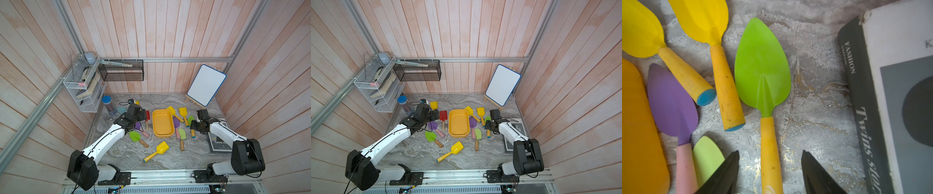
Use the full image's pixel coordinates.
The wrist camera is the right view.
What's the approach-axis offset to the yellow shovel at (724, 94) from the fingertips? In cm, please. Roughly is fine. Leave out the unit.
5
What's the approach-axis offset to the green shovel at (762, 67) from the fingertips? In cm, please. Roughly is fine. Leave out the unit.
8
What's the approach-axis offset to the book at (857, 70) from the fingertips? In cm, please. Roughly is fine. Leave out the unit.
4
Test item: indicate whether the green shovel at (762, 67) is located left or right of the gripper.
left
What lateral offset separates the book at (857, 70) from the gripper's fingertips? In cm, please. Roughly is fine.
8 to the right
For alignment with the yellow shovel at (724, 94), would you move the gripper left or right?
left
